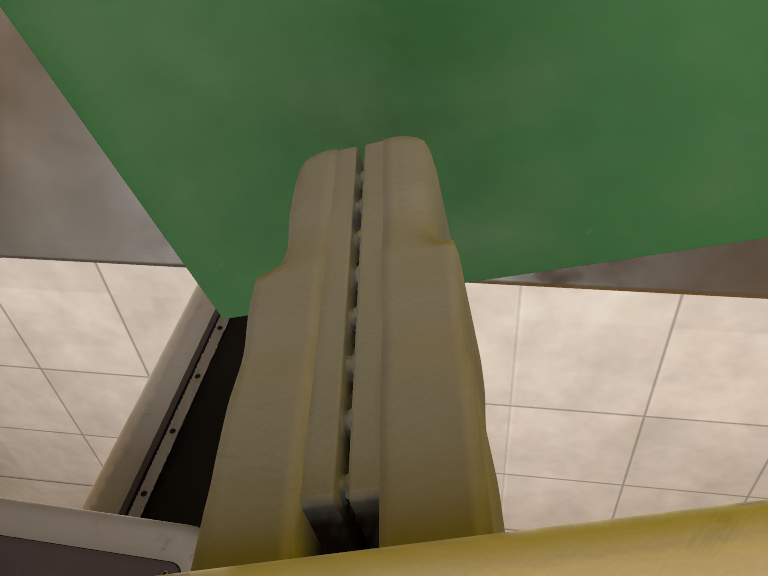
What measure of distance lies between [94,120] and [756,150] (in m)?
0.14

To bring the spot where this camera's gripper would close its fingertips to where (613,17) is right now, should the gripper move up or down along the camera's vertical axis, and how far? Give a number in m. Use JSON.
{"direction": "up", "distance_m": 0.020}

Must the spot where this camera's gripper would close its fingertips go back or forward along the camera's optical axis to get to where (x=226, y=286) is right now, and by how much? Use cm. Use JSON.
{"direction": "forward", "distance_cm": 4.9}

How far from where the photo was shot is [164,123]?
158 millimetres

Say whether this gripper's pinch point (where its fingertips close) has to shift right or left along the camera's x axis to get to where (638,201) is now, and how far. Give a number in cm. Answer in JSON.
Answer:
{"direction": "right", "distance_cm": 5.5}

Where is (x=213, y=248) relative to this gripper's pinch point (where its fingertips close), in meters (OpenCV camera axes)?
(-0.042, 0.018, 0.039)

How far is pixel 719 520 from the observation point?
4.6cm

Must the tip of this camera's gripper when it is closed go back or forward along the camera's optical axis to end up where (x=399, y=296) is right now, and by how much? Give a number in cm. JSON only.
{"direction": "back", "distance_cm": 5.6}

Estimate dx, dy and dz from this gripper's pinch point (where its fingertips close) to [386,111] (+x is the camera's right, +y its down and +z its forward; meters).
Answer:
(0.002, -0.008, 0.004)

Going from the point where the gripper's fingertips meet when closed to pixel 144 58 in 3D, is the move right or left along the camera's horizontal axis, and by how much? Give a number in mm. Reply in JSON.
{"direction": "left", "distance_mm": 47}

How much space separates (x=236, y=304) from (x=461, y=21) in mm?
100

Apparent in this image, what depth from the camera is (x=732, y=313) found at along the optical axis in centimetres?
138.9

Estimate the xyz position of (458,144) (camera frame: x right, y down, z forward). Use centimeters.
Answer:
(1.5, -3.0, 15.0)

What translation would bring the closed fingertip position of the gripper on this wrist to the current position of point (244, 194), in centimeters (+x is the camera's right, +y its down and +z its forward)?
(-3.1, 0.6, 2.5)

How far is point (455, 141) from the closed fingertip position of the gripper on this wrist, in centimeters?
1.8

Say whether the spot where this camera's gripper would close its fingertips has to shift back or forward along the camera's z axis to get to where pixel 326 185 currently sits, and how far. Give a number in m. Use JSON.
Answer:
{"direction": "back", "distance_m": 0.031}

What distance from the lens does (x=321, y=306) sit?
0.09 metres

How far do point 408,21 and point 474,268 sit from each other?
0.206 feet

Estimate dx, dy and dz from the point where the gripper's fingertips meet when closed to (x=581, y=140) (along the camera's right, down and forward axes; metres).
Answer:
(0.041, -0.002, 0.002)

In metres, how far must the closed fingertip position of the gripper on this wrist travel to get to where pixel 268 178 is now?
0.03
